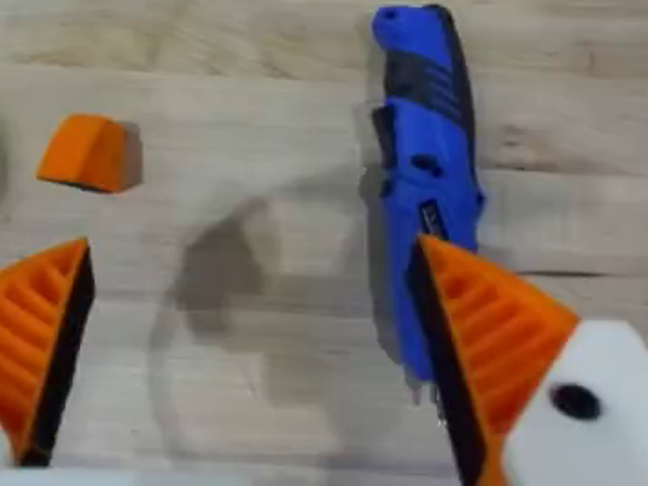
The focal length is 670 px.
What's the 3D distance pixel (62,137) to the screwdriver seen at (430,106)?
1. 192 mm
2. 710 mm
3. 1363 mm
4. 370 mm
1
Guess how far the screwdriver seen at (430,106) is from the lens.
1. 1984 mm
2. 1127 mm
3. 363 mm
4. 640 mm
3
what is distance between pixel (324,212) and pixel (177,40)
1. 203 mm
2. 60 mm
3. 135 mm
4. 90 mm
3
